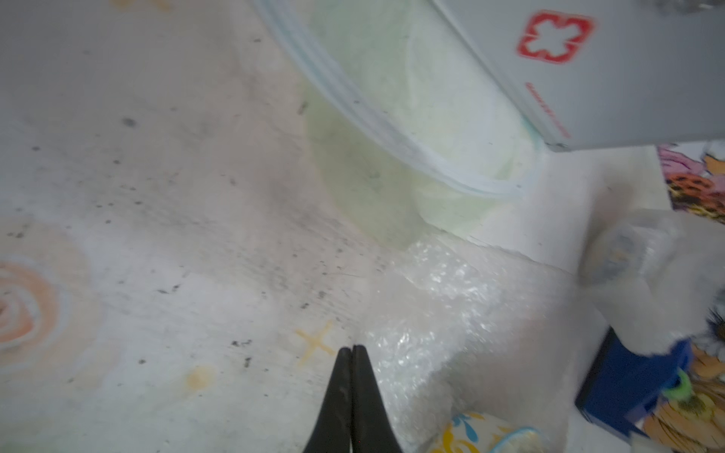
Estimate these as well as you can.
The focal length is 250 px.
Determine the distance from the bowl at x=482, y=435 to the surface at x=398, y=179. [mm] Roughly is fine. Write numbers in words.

One hundred ninety-one millimetres

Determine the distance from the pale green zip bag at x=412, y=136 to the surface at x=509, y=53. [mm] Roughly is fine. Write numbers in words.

Eighty-five millimetres

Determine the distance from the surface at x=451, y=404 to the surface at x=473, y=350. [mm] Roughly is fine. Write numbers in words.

Forty-seven millimetres

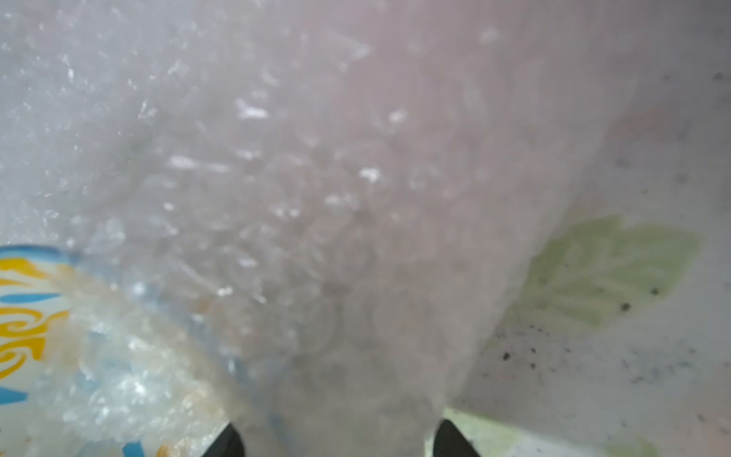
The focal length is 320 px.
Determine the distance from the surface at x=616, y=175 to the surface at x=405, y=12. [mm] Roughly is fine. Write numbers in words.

Sixty-six millimetres

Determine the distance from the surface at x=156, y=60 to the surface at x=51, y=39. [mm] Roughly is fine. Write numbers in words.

Forty-three millimetres

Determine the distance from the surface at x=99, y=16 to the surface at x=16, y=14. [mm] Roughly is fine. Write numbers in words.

Thirty-five millimetres

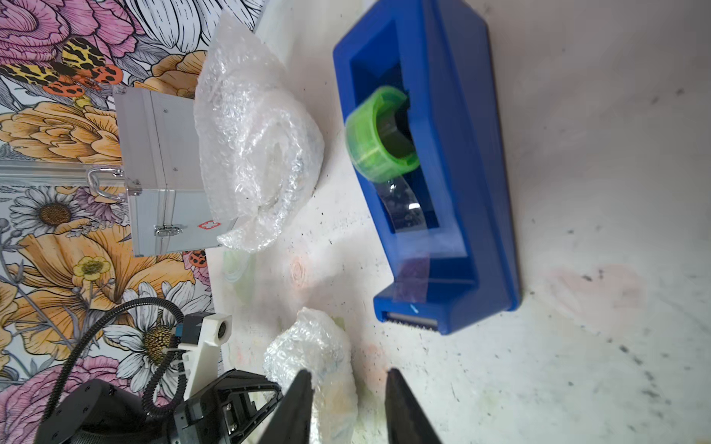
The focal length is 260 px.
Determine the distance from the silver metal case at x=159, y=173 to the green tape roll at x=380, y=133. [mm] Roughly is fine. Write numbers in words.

Three hundred sixty-five millimetres

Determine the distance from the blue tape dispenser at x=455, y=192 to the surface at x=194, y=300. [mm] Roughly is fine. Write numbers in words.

Eight hundred eighty-four millimetres

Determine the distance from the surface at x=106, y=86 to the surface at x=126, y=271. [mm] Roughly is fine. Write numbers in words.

Four hundred sixty millimetres

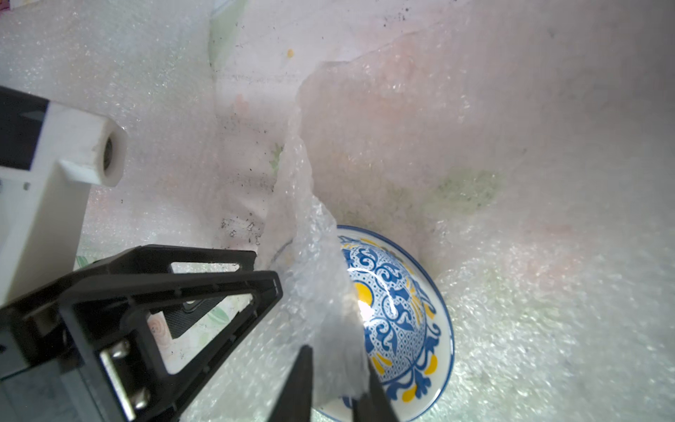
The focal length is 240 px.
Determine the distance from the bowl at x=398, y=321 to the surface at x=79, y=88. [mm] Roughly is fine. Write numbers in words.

Four hundred twenty-seven millimetres

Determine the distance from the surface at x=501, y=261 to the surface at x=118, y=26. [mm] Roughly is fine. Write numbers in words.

Four hundred sixteen millimetres

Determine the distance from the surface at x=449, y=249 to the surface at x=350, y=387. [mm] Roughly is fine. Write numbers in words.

One hundred twenty-two millimetres

